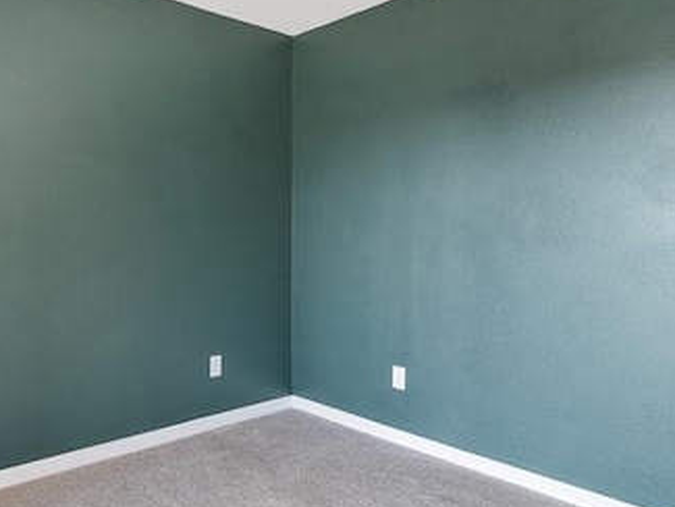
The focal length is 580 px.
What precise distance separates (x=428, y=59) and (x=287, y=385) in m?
2.11

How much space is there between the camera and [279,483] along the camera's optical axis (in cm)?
267

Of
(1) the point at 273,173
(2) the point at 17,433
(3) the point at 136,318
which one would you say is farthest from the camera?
(1) the point at 273,173

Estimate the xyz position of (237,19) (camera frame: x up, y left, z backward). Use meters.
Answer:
(1.40, 0.60, -3.28)

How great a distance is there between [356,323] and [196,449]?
111 centimetres

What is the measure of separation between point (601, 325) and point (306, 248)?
163cm

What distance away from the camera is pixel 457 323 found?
9.88 feet

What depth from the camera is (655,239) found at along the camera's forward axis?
2.49 meters

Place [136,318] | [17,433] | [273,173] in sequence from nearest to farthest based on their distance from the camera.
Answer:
[17,433], [136,318], [273,173]

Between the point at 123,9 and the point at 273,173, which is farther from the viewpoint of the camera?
the point at 273,173

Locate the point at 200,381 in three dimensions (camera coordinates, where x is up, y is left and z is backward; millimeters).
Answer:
(-700, 780, -3185)

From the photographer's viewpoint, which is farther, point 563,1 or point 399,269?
point 399,269

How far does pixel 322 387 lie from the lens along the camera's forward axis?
11.8 feet

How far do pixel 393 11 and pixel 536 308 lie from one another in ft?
5.57

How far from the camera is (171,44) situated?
2.94 m

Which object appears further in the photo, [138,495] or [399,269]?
[399,269]

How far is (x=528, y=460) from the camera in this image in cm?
284

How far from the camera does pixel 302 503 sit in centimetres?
251

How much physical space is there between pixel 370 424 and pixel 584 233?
1.51m

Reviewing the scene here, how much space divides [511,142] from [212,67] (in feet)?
5.35

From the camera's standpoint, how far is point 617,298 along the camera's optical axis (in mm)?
2579

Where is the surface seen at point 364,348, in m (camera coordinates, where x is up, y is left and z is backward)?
(-0.51, -0.11, -3.36)

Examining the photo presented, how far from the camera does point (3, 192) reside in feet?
7.51
